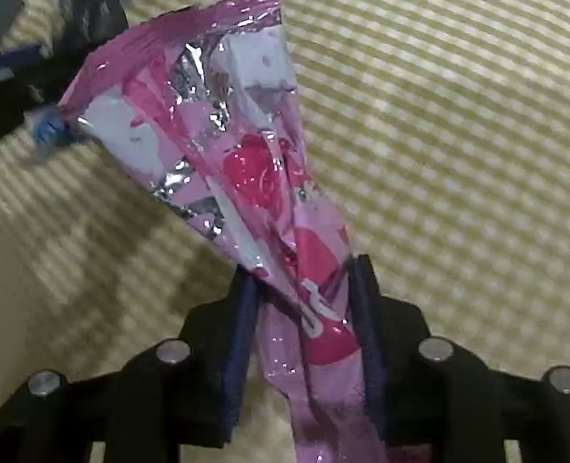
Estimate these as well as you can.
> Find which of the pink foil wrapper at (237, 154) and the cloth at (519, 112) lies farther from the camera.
the cloth
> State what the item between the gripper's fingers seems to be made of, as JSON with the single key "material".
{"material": "shiny plastic or foil film"}
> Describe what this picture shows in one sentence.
A black gripper's two fingers are on either side of a crinkled, shiny pink wrapper above a yellowish checked surface, with some blurry dark and blue objects at the upper left.
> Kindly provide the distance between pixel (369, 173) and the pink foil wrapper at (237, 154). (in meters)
approx. 0.099 meters
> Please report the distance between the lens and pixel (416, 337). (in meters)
approx. 0.088 meters
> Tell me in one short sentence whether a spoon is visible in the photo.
No, there is no spoon visible.
